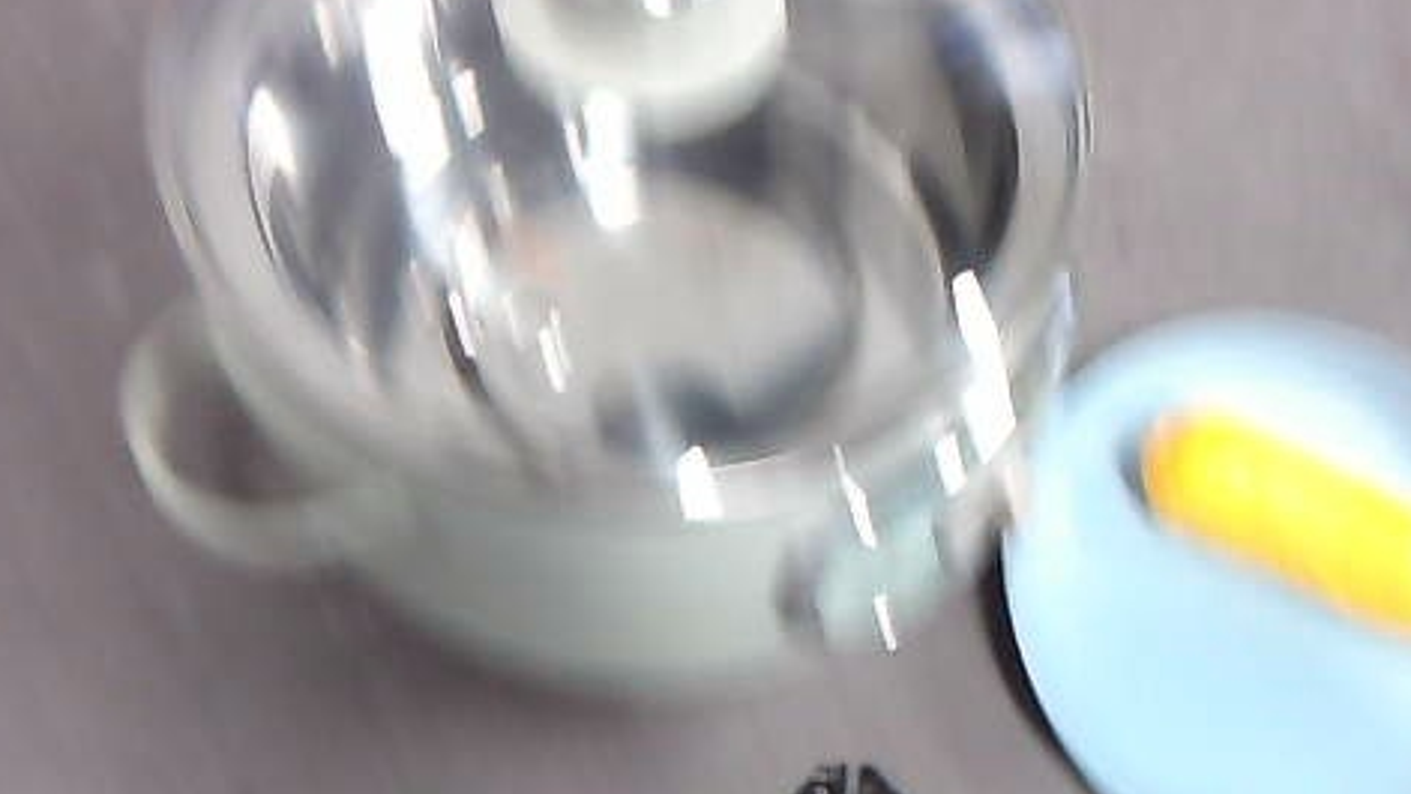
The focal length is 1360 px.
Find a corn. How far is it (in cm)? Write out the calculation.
Position in the image: (1385, 558)
Edge pixels: (1315, 593), (1366, 481)
Span in the image = √((1366 − 1315)² + (593 − 481)²) = 123 px
Physical span ≈ 3.9 cm
Depth = focal length × physical span / span in the image = 1360 × 3.9 / 123 = 43.1 cm
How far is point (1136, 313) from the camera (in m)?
0.505
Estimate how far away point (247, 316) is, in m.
0.321
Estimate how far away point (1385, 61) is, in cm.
56.9
